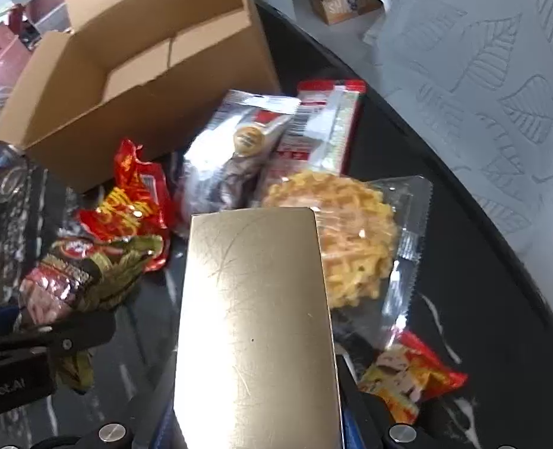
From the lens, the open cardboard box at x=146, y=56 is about 0.435 m away.
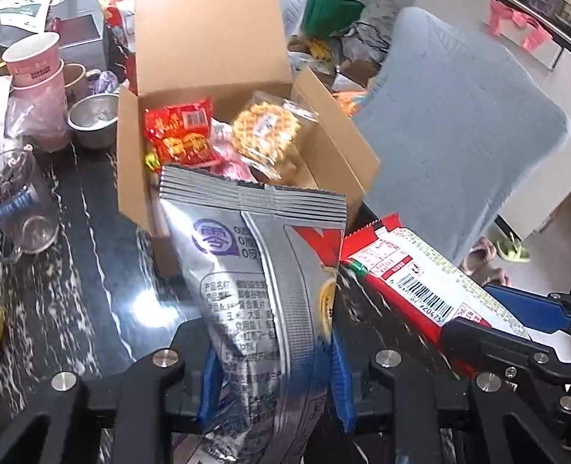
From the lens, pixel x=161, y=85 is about 0.412 m away.
